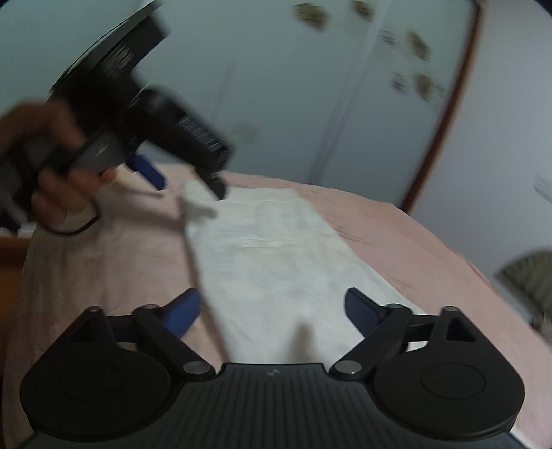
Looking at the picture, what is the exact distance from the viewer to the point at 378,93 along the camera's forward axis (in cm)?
105.7

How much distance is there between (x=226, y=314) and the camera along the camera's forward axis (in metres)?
0.171

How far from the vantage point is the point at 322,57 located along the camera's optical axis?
0.839m

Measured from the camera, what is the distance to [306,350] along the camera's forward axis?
0.556 ft

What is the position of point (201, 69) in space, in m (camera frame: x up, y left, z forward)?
(0.522, 0.236, 0.691)

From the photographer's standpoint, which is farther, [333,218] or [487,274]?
[487,274]

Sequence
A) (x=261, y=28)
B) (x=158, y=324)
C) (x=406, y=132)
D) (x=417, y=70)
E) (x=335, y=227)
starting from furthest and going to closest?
1. (x=406, y=132)
2. (x=417, y=70)
3. (x=261, y=28)
4. (x=335, y=227)
5. (x=158, y=324)

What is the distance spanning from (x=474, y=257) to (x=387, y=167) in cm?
76.7

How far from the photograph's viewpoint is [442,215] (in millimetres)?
1371

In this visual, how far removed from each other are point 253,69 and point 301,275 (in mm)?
805

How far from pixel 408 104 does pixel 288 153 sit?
0.814m

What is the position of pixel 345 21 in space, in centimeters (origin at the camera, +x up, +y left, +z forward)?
(85.8, -29.0, 76.5)

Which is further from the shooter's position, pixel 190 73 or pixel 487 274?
pixel 487 274

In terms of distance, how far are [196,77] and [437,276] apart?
2.809 ft

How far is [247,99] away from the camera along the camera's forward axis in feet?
2.707

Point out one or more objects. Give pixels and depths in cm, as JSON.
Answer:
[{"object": "pants", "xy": [269, 256], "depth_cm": 25.2}]

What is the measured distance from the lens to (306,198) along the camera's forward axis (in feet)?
1.401

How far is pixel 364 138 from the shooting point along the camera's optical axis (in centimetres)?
118.6
